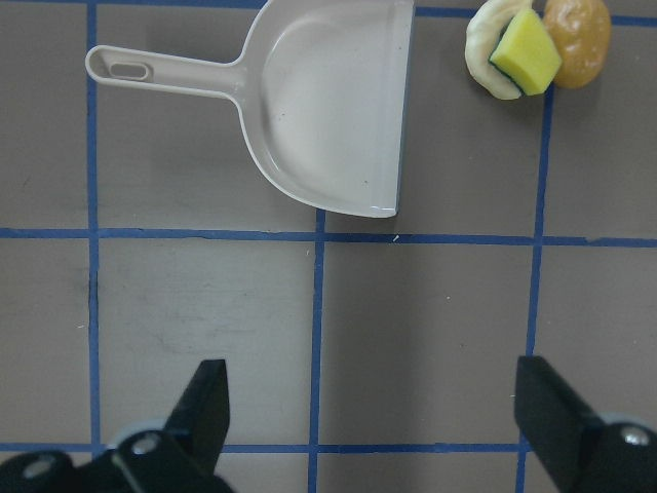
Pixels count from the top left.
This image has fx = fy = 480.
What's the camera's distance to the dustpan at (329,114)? About 0.499 m.
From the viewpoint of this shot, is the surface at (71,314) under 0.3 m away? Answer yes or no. no
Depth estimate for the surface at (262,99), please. 0.495 m or so.
